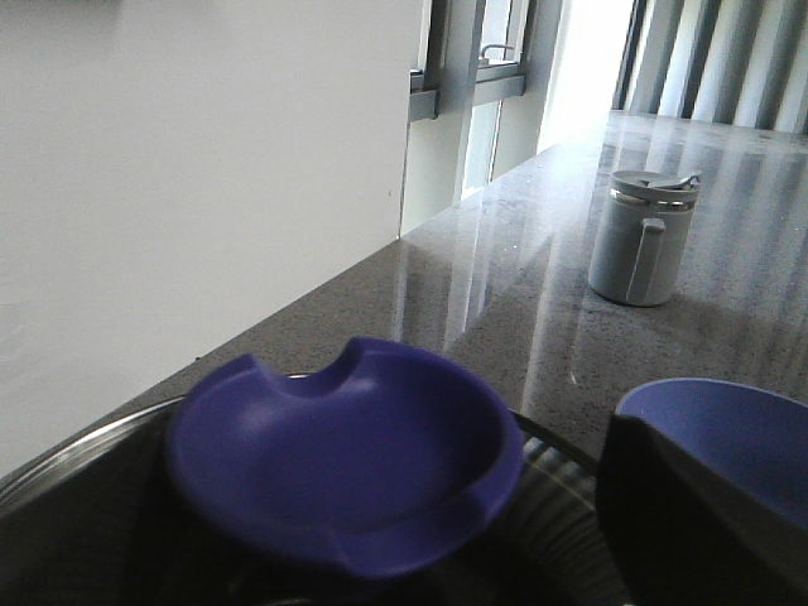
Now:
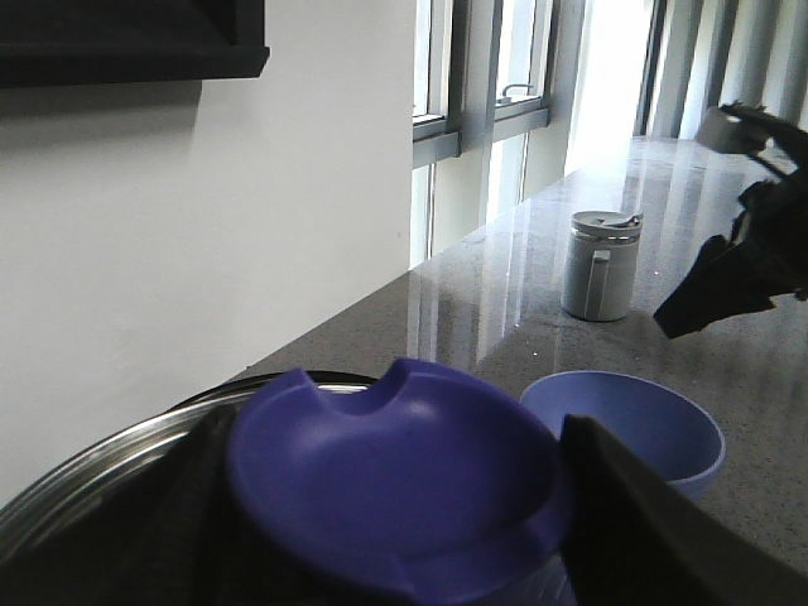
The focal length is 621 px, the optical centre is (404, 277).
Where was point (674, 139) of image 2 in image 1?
[654, 115]
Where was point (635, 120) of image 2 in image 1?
[614, 94]
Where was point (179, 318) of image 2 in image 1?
[94, 289]
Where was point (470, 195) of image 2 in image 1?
[446, 162]
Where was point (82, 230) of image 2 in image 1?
out of view
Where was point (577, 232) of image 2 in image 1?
[619, 195]
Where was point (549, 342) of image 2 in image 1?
[584, 331]
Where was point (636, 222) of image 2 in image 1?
[693, 185]
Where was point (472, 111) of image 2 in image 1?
[453, 69]
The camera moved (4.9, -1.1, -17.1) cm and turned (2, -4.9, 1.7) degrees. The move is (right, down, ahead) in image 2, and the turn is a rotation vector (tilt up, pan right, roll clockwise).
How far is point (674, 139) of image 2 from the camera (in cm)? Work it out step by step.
In image 1: (654, 115)
Lens distortion: small
Without the rotation = (654, 115) rotated by (-2, 4.9, -1.7) degrees = (711, 124)
Shift in x = 711 - 674 = 37 px
Pixels from centre = 711 - 404 = 307 px
Depth = (focal length * move right - pixels from centre * move ahead) / shift = (621 * 4.9 - 307 * (-17.1)) / 37 = (3042.9 - (-5249.7)) / 37 = 8292.6 / 37 = 224.1 cm
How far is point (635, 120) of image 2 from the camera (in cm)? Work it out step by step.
In image 1: (614, 94)
Lens distortion: small
Without the rotation = (614, 94) rotated by (-2, 4.9, -1.7) degrees = (667, 105)
Shift in x = 667 - 635 = 32 px
Pixels from centre = 667 - 404 = 263 px
Depth = (focal length * move right - pixels from centre * move ahead) / shift = (621 * 4.9 - 263 * (-17.1)) / 32 = (3042.9 - (-4497.3)) / 32 = 7540.2 / 32 = 235.6 cm
